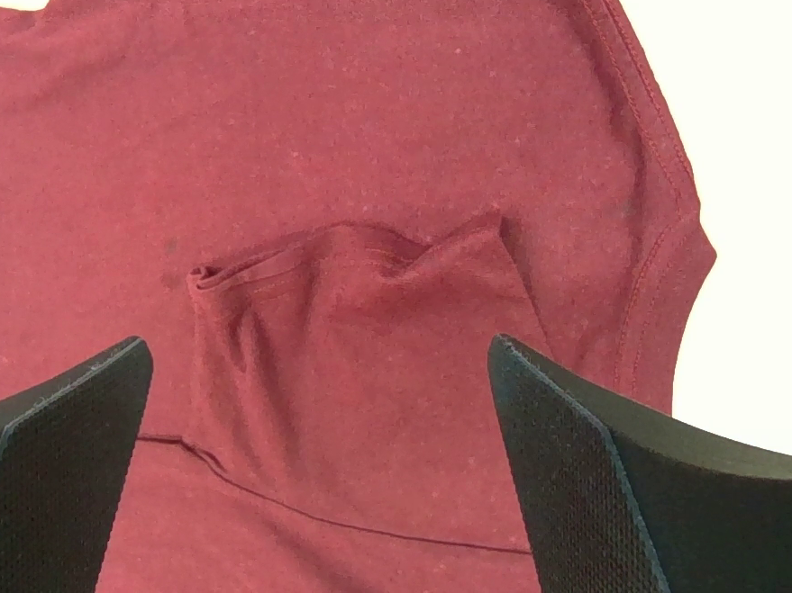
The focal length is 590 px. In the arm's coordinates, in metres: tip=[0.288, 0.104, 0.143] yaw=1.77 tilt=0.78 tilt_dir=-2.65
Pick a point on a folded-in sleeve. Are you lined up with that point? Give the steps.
Folded-in sleeve: pixel (355, 337)
Spot straight below the gripper: (405, 284)
Gap right in the image ≈ -0.026 m
Gap up in the image ≈ -0.028 m
Image right, in the arm's axes = (cos(yaw), sin(yaw)) = (cos(1.77), sin(1.77)) = (-0.198, 0.980)
Image up, in the arm's axes = (-sin(yaw), cos(yaw)) = (-0.980, -0.198)
Move = gap right · image right + gap up · image up = -0.026 · (-0.198, 0.980) + (-0.028) · (-0.980, -0.198) = (0.033, -0.020) m
Goal = tip + move = (0.288, 0.104) + (0.033, -0.020) = (0.321, 0.084) m
Length of the move = √(0.033² + (-0.020)²) = 0.039 m
Lined up (within 0.02 m)? 0.039 ≥ 0.02, so no
